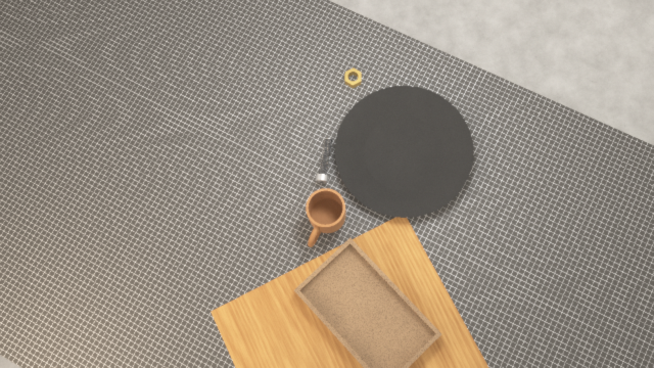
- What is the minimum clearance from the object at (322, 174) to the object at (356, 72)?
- about 118 mm
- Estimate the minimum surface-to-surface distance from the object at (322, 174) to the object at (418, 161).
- about 10 mm
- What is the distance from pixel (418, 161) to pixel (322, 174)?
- about 187 mm
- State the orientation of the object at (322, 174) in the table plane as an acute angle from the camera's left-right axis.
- about 81 degrees
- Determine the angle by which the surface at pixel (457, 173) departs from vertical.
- about 69 degrees
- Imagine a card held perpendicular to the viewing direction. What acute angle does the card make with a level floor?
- about 15 degrees
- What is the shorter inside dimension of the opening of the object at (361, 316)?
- about 125 mm
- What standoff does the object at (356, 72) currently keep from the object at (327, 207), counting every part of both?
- about 227 mm
